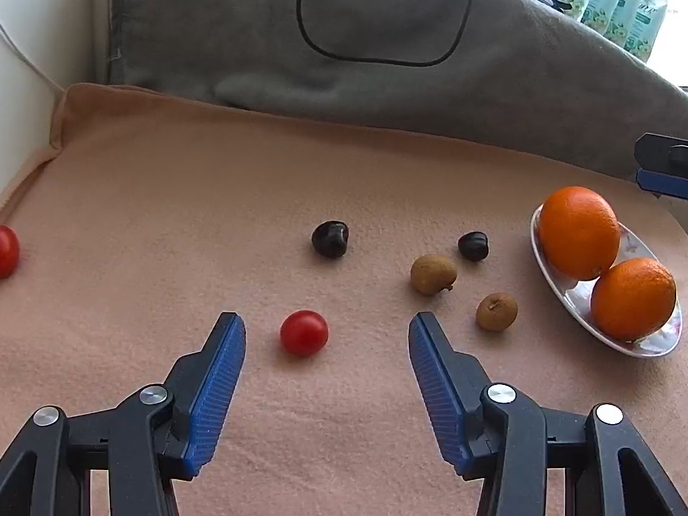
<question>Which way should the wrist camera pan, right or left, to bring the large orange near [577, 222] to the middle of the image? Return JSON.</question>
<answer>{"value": "right"}</answer>
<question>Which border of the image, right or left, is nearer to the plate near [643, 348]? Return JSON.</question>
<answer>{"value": "right"}</answer>
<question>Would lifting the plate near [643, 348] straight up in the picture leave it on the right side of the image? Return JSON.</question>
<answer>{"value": "yes"}</answer>
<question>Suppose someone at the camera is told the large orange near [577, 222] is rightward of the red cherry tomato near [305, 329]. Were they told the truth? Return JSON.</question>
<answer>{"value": "yes"}</answer>
